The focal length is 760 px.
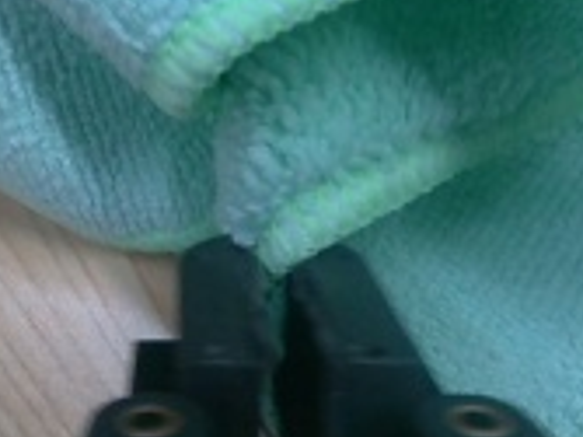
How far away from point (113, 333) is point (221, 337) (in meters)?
0.046

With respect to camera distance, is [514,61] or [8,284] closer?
[514,61]

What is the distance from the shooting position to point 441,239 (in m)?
0.104

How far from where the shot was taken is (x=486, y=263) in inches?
4.06

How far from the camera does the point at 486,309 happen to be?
101mm

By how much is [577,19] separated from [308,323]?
0.142 ft

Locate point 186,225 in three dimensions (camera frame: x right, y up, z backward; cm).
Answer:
(-1.4, -0.1, -9.8)

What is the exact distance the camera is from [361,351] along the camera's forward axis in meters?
0.076

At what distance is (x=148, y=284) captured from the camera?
12.1cm

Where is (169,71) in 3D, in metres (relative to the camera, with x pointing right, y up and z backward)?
(-0.012, 0.014, -0.070)

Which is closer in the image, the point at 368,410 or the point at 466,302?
the point at 368,410

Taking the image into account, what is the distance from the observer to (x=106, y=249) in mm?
124

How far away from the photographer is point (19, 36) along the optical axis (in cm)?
8.7

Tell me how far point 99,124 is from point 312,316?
0.035 metres

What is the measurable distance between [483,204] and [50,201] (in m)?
0.058

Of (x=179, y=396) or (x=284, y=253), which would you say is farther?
(x=284, y=253)

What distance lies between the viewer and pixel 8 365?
0.113 m
